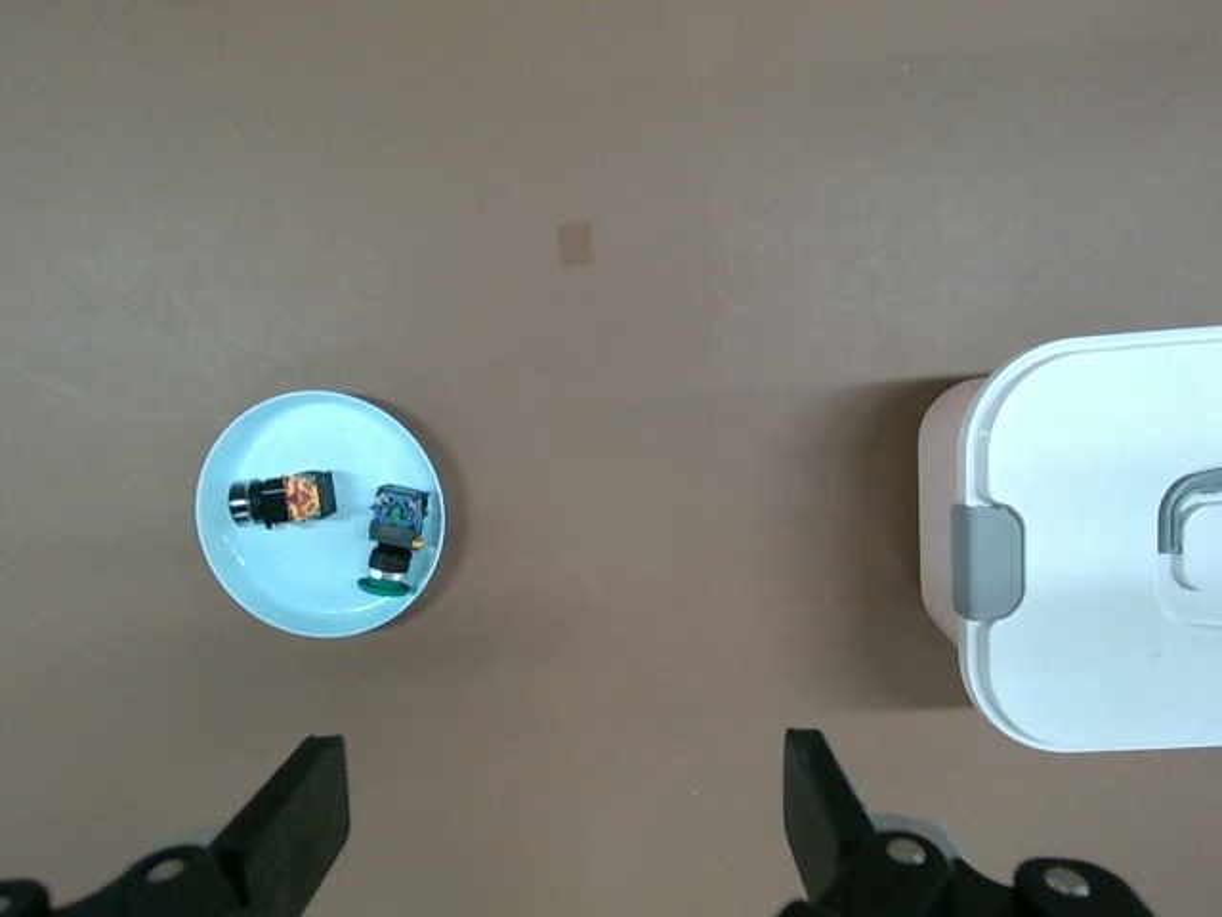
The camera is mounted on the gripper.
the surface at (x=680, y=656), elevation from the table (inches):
0.0
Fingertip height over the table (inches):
15.7
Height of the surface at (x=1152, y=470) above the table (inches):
6.0
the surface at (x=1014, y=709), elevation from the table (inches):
6.1
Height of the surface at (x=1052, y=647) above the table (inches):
6.1
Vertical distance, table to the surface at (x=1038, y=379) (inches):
6.1
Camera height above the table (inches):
21.8
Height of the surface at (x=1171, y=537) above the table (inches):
5.9
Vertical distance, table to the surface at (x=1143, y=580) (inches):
6.0
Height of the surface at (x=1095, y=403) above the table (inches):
6.1
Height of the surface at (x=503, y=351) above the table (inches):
0.0
